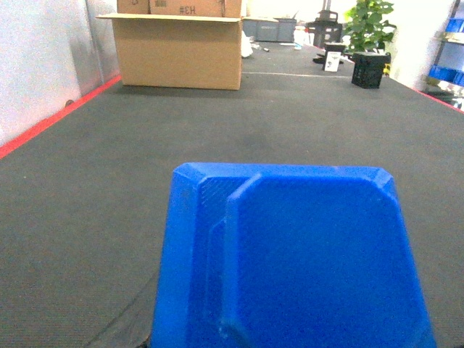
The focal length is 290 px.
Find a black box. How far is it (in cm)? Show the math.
Position in the image: (370, 65)
Endpoints: (370, 88), (371, 52)
Size in pixels = √((371 - 370)² + (88 - 52)²) = 36 px
True size ≈ 15.1 cm
Depth = focal length × true size / size in pixels = 290 × 15.1 / 36 = 121.6 cm
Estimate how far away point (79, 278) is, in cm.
35.1
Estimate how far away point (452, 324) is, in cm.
31.4
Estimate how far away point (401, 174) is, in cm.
60.1
